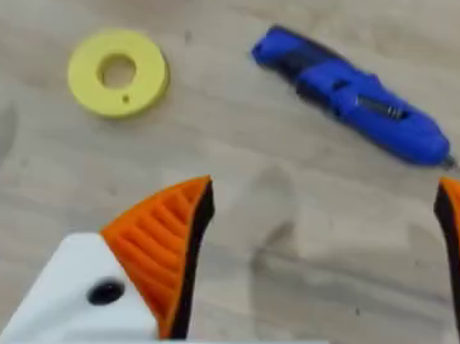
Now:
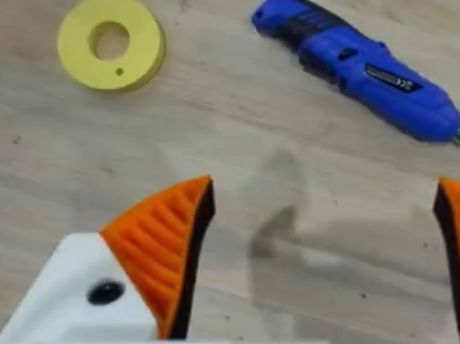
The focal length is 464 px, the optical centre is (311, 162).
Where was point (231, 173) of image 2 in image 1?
[229, 194]
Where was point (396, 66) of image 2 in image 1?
[386, 96]
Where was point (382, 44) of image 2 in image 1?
[373, 76]
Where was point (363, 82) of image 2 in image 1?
[356, 111]
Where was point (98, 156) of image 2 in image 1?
[102, 178]
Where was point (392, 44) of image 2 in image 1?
[383, 76]
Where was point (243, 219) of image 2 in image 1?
[241, 240]
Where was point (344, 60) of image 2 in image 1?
[337, 90]
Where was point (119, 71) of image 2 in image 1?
[125, 98]
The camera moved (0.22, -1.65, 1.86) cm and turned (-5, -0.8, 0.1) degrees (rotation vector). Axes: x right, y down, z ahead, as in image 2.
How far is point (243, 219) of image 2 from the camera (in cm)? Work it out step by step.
Match in image 1: (241, 240)
Lens distortion: small
Without the rotation = (241, 240) rotated by (5, 0.8, -0.1) degrees = (248, 199)
Disparity in y = 199 - 219 = -20 px
Pixels from centre = 199 - 162 = 37 px
Depth = (focal length · move down - pixels from centre · move ahead) / disparity = (464 · (-1.65) - 37 · 1.86) / (-20) = (-765.6 - 68.82) / (-20) = -834.42 / (-20) = 41.7 cm
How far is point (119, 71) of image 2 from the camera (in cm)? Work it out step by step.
Match in image 1: (125, 98)
Lens distortion: small
Without the rotation = (125, 98) rotated by (5, 0.8, -0.1) degrees = (129, 57)
Disparity in y = 57 - 71 = -14 px
Pixels from centre = 57 - 162 = -105 px
Depth = (focal length · move down - pixels from centre · move ahead) / disparity = (464 · (-1.65) - (-105) · 1.86) / (-14) = (-765.6 - (-195.3)) / (-14) = -570.3 / (-14) = 40.7 cm
